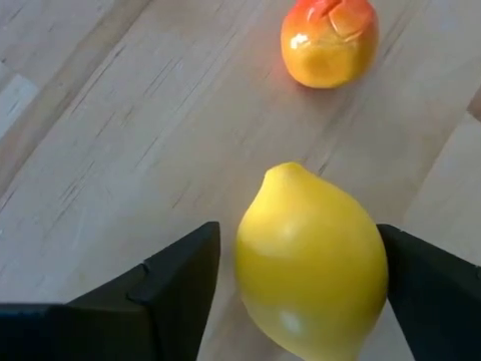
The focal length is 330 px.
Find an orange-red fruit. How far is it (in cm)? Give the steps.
Position in the image: (330, 42)
Edges: (281, 44), (377, 44)
Apparent size = 377 - 281 = 96 px
Actual size ≈ 3.1 cm
Depth = focal length × actual size / apparent size = 330 × 3.1 / 96 = 10.7 cm
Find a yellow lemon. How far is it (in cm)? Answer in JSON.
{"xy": [313, 263], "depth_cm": 8.3}
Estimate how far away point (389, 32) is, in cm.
13.0
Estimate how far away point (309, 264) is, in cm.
8.3
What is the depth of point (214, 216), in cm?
11.6
